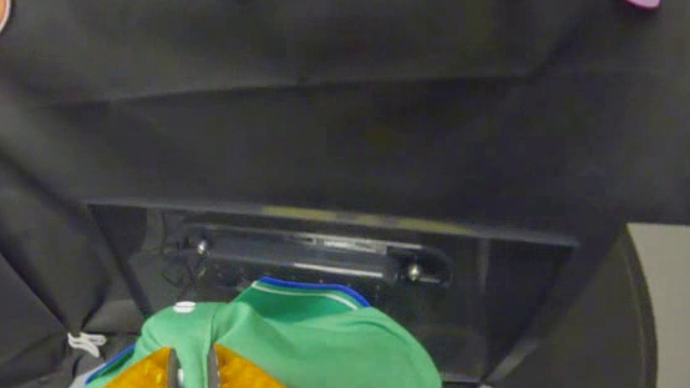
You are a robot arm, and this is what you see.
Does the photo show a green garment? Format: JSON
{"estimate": true}
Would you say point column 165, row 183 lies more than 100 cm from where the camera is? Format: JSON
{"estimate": false}
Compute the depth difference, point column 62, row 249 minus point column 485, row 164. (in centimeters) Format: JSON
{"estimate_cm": 24}
